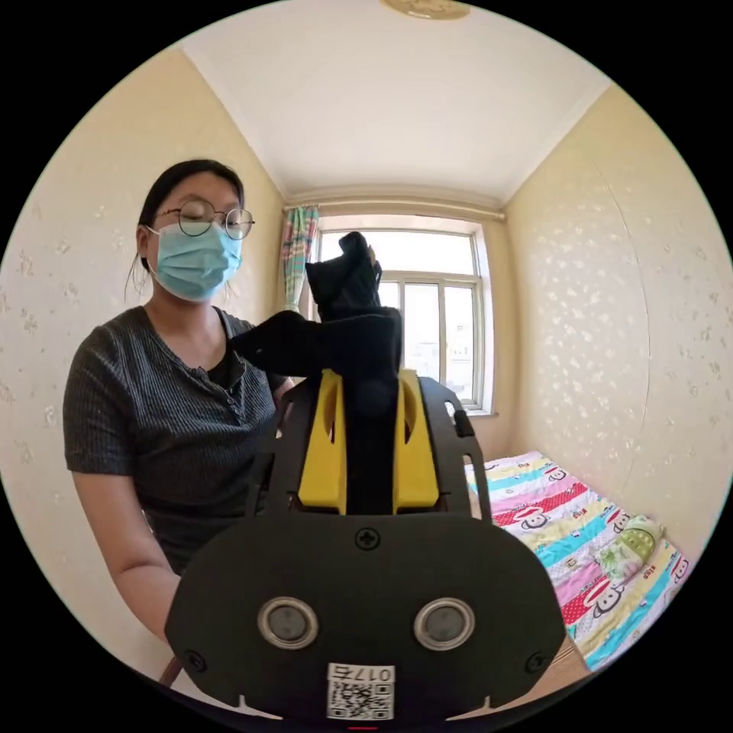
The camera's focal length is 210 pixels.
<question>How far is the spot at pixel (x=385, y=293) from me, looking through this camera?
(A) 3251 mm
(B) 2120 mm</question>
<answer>(B)</answer>
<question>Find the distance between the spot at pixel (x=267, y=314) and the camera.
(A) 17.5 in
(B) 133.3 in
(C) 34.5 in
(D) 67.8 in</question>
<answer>(D)</answer>
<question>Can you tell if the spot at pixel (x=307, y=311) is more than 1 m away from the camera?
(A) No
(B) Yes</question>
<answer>(B)</answer>
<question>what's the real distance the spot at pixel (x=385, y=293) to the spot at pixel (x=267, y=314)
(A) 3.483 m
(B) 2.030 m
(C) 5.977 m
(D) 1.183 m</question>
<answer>(D)</answer>
